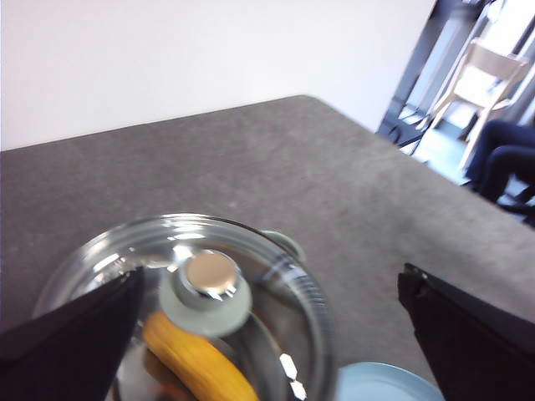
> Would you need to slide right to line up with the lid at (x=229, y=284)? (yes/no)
no
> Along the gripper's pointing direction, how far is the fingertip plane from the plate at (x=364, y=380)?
Close to 233 mm.
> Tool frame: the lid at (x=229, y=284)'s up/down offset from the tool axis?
It's 87 mm down.
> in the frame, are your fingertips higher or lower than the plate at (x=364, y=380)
The fingertips are higher in the frame.
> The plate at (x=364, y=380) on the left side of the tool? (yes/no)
no
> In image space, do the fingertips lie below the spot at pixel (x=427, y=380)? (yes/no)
No.
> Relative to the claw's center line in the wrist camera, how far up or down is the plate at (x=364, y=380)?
It's 285 mm down.
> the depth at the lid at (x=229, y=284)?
I'd estimate 286 mm.
